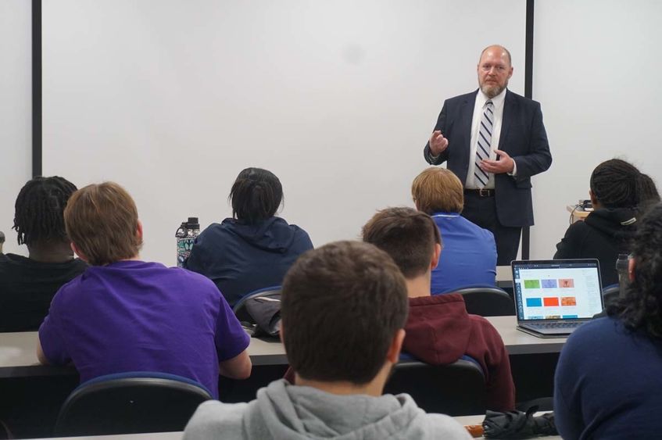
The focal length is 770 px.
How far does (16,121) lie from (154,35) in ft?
3.43

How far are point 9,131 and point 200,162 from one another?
4.01 feet

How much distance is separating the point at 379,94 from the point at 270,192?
7.90ft

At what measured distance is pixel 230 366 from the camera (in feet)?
7.23

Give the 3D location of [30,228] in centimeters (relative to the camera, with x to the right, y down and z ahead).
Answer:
(-99, 3, 255)

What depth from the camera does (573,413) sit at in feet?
4.98

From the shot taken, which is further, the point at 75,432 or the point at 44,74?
the point at 44,74

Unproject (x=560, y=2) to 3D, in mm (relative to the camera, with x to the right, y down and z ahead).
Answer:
(1707, -1620, 5742)

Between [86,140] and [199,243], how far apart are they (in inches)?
86.0

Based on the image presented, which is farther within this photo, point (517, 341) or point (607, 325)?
point (517, 341)

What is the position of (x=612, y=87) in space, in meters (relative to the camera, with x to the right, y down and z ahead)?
(2.19, -1.03, 5.99)

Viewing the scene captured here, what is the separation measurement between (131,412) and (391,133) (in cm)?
401

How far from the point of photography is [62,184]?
106 inches

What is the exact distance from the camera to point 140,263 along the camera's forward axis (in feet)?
6.76

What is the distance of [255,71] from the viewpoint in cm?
525

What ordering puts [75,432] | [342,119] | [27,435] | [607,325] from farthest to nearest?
[342,119] > [27,435] > [75,432] > [607,325]

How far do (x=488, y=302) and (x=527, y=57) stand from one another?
10.5 ft

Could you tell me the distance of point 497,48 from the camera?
4.70 metres

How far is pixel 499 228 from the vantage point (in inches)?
183

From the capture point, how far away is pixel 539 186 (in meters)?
5.88

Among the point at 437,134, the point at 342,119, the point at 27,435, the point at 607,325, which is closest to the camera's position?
the point at 607,325

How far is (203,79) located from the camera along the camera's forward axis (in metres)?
5.18

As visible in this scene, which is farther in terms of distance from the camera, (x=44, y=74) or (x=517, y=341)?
(x=44, y=74)
